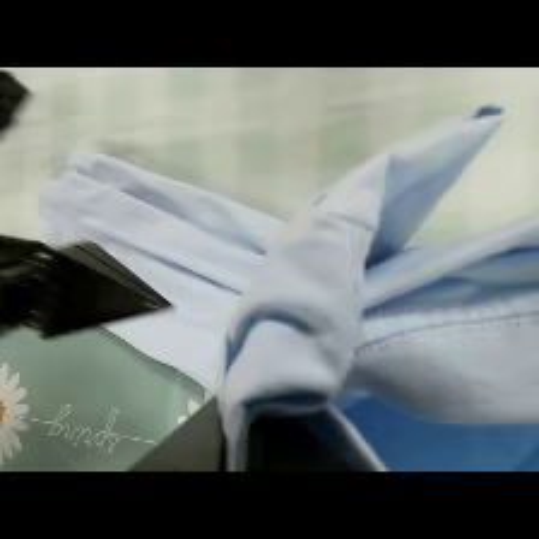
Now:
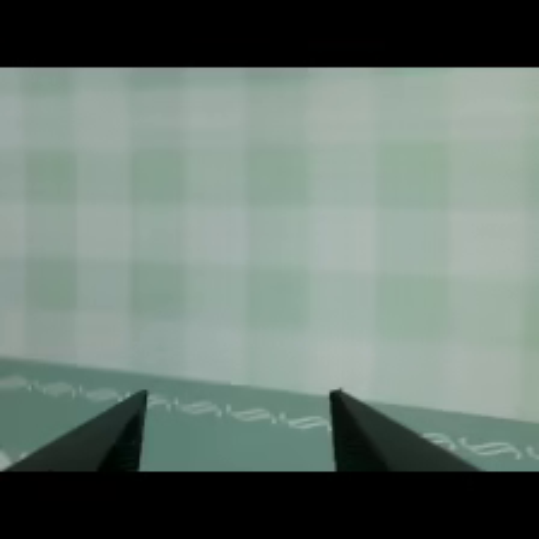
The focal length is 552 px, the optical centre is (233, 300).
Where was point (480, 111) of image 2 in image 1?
out of view
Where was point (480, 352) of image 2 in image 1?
out of view
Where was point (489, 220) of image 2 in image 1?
out of view
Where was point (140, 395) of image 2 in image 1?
on the gripper
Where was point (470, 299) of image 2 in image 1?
out of view
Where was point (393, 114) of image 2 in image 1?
out of view
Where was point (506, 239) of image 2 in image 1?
out of view
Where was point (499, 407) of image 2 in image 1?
out of view
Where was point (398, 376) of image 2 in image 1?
out of view
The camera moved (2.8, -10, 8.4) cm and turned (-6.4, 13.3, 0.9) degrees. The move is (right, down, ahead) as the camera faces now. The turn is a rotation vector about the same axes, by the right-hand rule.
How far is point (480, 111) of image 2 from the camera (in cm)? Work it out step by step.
Match in image 1: out of view, so can't triangulate
Estimated depth ≈ 30.6 cm
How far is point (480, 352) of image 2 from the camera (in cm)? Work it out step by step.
Match in image 1: out of view, so can't triangulate
Estimated depth ≈ 31.3 cm
